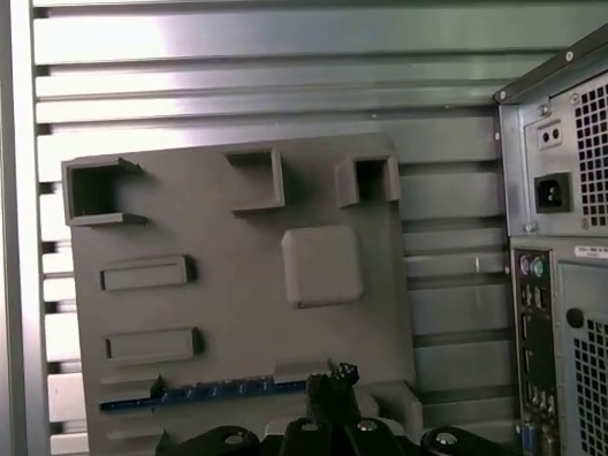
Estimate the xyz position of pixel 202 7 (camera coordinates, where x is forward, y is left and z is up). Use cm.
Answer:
(30.9, 7.0, 15.2)

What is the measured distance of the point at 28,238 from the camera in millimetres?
301

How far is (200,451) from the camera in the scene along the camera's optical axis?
0.334ft

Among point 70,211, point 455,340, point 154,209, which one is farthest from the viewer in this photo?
point 455,340

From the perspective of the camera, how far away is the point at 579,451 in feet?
0.825

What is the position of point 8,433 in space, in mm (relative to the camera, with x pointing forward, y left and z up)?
(298, 194, -135)

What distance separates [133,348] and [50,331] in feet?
0.203

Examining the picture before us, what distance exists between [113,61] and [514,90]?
0.268 metres

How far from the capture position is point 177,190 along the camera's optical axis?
0.986ft

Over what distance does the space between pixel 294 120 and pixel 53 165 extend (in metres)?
0.165

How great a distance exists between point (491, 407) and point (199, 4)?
0.346 metres

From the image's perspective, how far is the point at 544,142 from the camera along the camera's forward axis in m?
0.288

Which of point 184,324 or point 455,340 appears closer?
point 184,324

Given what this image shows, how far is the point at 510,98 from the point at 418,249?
11.8 cm

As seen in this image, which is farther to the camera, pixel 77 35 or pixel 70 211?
pixel 77 35

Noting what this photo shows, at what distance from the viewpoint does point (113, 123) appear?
1.003ft

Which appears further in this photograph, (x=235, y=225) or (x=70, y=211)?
(x=235, y=225)

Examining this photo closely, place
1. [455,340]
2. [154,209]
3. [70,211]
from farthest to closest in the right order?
[455,340]
[154,209]
[70,211]

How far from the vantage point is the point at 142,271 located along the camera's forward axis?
28.9cm

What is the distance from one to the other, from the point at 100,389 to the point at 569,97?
1.114ft

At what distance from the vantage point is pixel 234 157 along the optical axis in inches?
10.90

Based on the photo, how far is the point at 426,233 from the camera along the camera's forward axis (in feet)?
1.047

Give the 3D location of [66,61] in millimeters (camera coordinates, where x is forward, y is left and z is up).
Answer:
(304, 162, 113)
